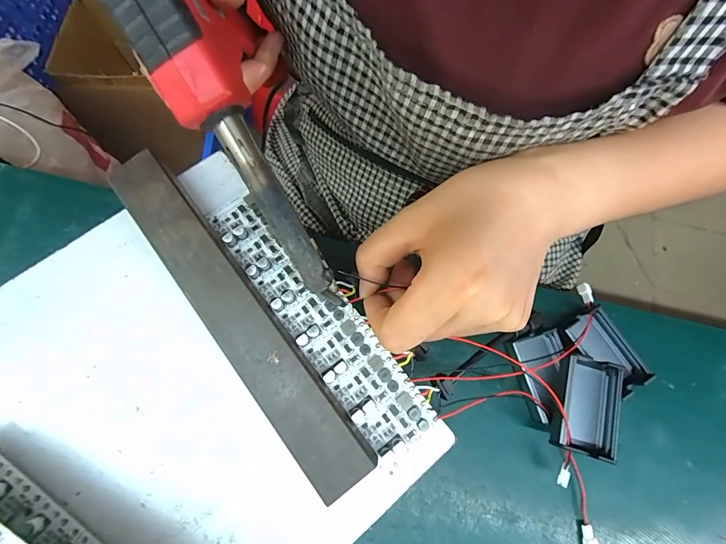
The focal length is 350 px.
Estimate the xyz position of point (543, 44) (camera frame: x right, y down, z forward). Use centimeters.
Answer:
(7.3, -9.2, 14.1)

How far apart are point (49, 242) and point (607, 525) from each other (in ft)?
1.284

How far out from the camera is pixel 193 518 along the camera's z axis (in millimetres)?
169

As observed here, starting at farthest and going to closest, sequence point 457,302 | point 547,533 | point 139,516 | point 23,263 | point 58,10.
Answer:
point 58,10, point 23,263, point 547,533, point 139,516, point 457,302

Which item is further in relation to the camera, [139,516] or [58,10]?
[58,10]

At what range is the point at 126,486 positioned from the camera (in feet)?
0.564

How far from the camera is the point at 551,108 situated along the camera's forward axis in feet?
0.493

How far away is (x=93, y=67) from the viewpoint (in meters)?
0.898

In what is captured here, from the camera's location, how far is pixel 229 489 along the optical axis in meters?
0.174

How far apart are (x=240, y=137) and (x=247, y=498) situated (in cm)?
17.2

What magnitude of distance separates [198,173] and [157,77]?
3.47 inches

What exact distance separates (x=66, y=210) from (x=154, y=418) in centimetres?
16.6

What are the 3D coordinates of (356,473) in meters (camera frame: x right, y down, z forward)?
(-0.003, 0.093, 0.161)

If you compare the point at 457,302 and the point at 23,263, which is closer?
the point at 457,302

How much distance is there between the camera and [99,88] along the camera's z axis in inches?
32.09

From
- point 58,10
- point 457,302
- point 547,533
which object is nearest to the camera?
point 457,302

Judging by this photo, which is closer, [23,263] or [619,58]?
[619,58]

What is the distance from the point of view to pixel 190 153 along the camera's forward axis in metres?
0.911

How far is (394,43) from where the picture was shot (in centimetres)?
16.4

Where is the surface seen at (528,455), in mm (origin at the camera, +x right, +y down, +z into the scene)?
(106, 117, 224)

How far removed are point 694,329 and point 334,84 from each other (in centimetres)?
28.1

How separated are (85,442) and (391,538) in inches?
6.77

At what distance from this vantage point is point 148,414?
7.12 inches
